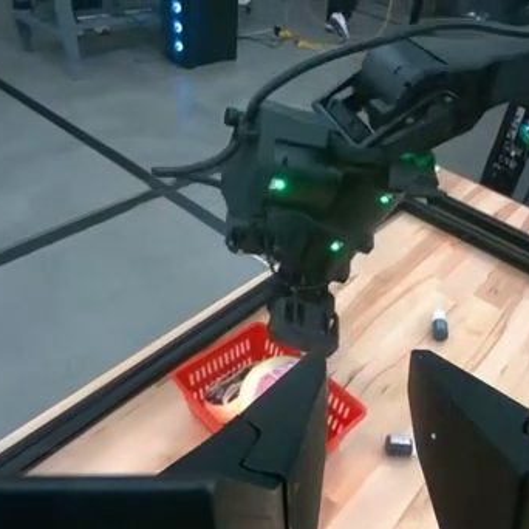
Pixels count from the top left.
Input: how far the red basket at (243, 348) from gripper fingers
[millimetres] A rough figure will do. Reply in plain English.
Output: 430 millimetres, roughly.
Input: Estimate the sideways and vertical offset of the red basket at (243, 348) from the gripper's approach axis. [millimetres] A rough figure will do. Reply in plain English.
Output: Move 100 millimetres to the left and 188 millimetres down.
